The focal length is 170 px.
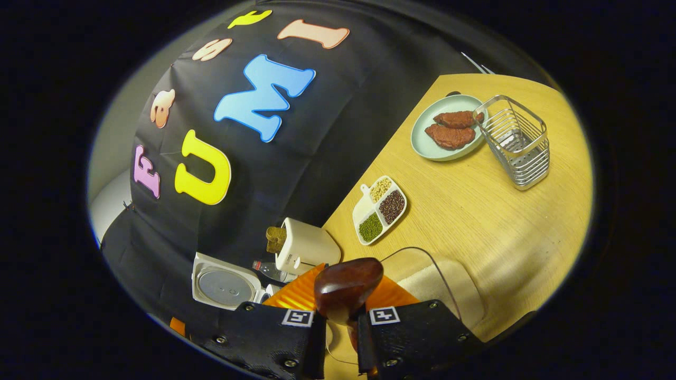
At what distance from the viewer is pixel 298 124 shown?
53.5cm

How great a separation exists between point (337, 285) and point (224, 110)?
28.14 inches

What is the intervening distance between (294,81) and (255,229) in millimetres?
712

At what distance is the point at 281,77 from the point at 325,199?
566mm

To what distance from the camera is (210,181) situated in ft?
1.852

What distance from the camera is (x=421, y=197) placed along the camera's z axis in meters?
0.311

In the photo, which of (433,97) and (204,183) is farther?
(204,183)

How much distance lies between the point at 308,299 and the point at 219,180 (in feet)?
2.234

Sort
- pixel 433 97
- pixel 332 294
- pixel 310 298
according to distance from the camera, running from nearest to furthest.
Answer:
pixel 332 294 → pixel 310 298 → pixel 433 97

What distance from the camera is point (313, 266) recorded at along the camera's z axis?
0.385 metres

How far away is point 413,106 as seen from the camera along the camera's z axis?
0.517 meters

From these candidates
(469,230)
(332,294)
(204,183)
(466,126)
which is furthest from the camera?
(204,183)

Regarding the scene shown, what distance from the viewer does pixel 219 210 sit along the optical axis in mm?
626

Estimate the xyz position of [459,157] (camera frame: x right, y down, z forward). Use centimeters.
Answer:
(23.0, -7.7, 25.7)

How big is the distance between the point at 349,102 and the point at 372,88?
108 mm

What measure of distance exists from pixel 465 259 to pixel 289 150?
1.977ft

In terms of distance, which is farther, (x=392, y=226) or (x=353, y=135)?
(x=353, y=135)

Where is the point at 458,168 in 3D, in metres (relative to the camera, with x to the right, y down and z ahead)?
(0.220, -0.051, 0.253)

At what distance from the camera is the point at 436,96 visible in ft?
1.280

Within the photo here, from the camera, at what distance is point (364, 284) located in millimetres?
62

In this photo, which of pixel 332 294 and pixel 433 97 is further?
pixel 433 97

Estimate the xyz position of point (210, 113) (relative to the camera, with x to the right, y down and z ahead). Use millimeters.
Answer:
(-510, -359, 453)

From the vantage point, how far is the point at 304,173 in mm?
614
